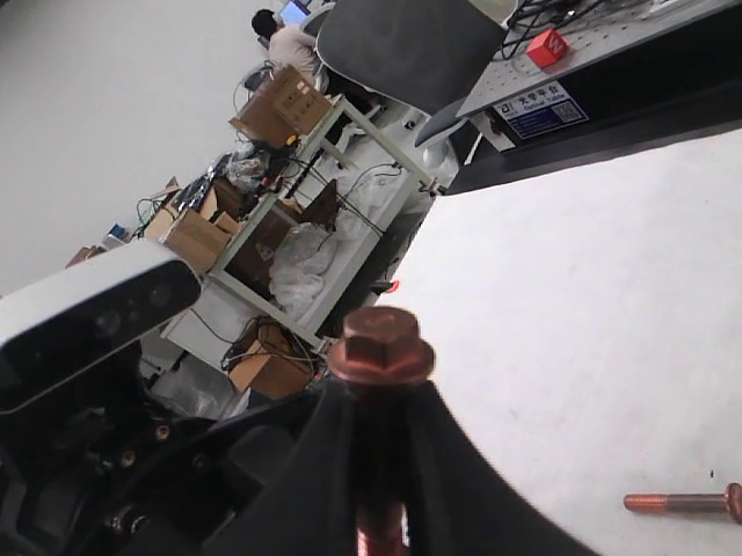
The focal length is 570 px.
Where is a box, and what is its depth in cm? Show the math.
Position in the image: (274, 375)
Edge pixels: (237, 388), (290, 350)
Apparent span = sqrt((290 - 237)**2 + (388 - 350)**2) = 65 px
Real span ~ 28.1 cm
Depth = focal length * real span / apparent span = 570 * 28.1 / 65 = 246.4 cm
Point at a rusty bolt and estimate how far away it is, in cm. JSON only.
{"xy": [383, 350], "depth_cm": 9.7}
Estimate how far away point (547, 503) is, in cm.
38.6
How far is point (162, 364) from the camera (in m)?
3.418
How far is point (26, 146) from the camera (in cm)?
352.4
